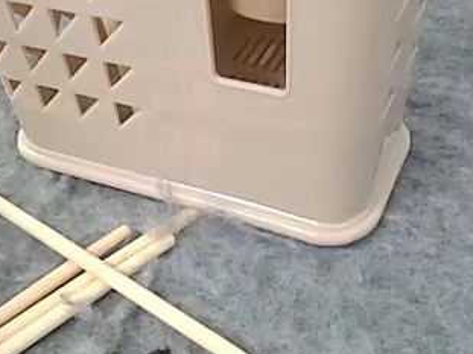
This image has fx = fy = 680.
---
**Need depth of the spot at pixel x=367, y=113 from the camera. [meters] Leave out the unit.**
0.198

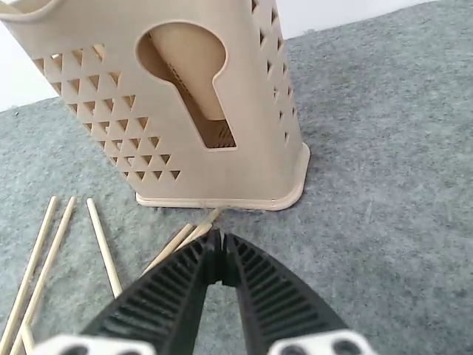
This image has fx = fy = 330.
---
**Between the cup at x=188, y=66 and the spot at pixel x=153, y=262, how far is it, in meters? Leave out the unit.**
0.140

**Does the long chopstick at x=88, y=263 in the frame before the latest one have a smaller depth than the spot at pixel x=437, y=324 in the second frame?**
No.

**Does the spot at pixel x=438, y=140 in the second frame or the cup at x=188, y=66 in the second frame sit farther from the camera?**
spot at pixel x=438, y=140 in the second frame

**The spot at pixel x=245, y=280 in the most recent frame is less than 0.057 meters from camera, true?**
No.

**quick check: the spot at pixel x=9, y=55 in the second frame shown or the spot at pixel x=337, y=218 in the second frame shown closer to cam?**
spot at pixel x=337, y=218 in the second frame shown

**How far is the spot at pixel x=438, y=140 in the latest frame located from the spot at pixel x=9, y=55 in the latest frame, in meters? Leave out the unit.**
0.550

